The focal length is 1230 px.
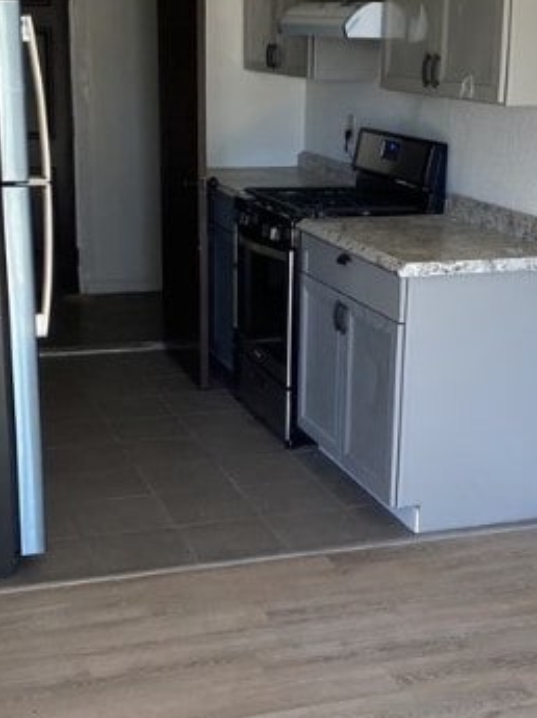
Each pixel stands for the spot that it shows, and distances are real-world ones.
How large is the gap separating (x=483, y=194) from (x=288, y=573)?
160cm

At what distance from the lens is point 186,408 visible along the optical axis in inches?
209

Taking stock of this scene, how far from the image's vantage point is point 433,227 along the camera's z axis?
14.2ft

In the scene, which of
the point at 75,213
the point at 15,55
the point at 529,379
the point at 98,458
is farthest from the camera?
the point at 75,213

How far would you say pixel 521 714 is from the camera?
291 cm

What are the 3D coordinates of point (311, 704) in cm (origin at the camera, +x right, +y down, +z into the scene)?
(10, 84, 297)

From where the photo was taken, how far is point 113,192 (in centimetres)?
754

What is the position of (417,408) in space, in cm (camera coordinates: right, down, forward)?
(46, 16, 382)

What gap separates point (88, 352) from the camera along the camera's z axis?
20.4ft

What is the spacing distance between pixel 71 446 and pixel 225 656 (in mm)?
1782

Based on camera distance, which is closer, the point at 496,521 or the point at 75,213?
the point at 496,521

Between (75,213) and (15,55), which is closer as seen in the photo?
(15,55)

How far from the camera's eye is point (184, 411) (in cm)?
529

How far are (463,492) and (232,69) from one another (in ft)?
9.61

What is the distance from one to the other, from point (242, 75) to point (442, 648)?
11.9 feet

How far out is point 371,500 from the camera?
427cm

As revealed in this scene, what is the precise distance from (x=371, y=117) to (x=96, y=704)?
3198mm

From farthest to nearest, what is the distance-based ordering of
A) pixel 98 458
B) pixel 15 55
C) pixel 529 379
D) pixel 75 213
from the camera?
pixel 75 213, pixel 98 458, pixel 529 379, pixel 15 55

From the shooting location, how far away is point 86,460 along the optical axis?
15.2ft

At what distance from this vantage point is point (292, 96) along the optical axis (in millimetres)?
6201

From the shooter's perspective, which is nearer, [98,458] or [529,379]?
[529,379]

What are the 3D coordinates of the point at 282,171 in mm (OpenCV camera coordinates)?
(68, -906, 6040)

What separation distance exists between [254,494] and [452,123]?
158 centimetres
